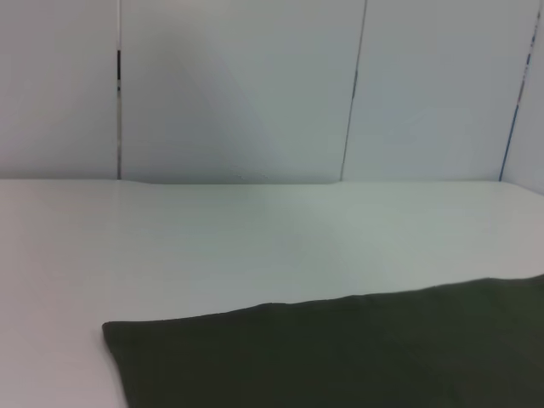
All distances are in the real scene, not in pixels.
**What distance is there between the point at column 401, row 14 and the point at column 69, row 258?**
Around 68.7 cm

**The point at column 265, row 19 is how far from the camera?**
Around 82.8 cm

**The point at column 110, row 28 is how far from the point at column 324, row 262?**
Around 46.8 cm

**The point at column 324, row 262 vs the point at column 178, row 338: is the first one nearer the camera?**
No

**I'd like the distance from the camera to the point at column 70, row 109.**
Around 78.4 cm

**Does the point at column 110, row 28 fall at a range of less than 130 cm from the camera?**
Yes

